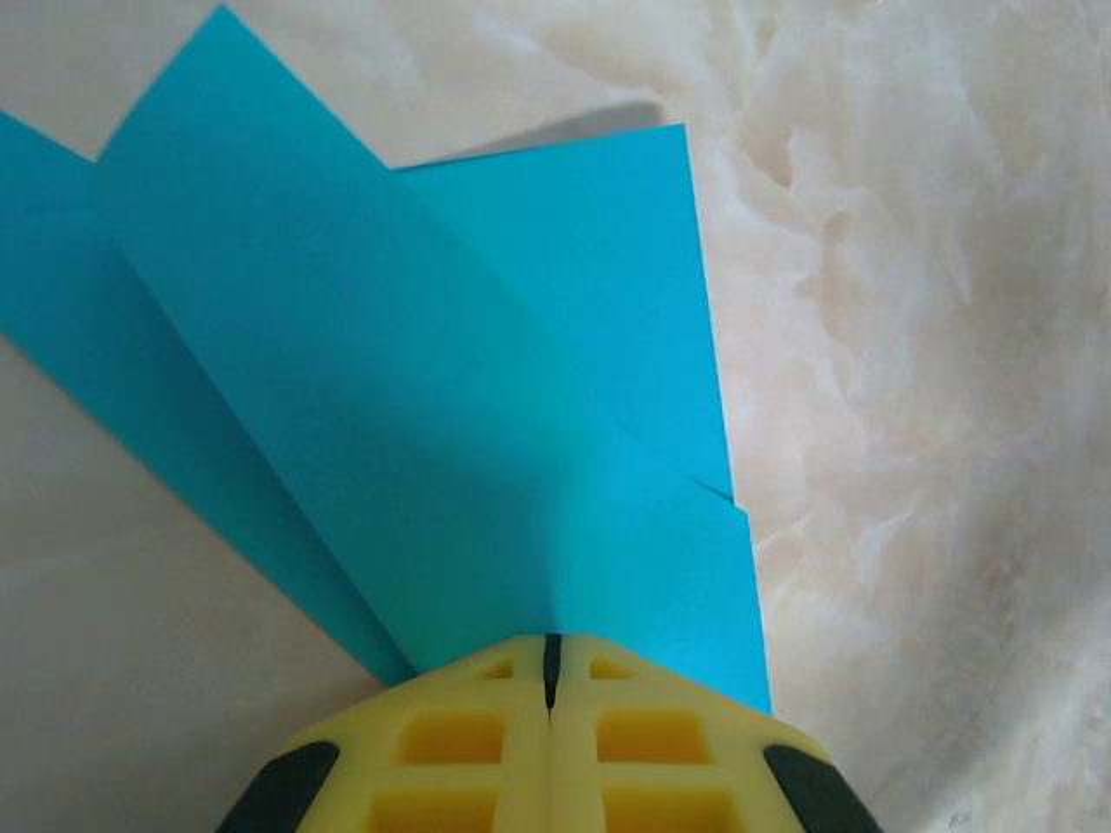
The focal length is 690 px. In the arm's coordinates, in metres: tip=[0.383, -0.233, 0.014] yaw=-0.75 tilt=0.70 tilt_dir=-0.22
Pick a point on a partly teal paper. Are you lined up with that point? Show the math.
Partly teal paper: pixel (460, 467)
Where the gripper would land if lowered vertically: (547, 669)
Gap right in the picture ~ -0.013 m
Gap up in the picture ~ 0.030 m
Picture right, in the arm's axes = (cos(yaw), sin(yaw)) = (cos(-0.75), sin(-0.75)) = (0.732, -0.682)
Picture up, in the arm's axes = (-sin(yaw), cos(yaw)) = (0.682, 0.732)
Move = gap right * picture right + gap up * picture up = -0.013 * (0.732, -0.682) + 0.030 * (0.682, 0.732) = (0.011, 0.031) m
Target = tip + move = (0.383, -0.233) + (0.011, 0.031) = (0.394, -0.202) m
Distance to move = sqrt(0.011**2 + 0.031**2) = 0.033 m
Lined up (within 0.02 m)? 0.033 >= 0.02, so no
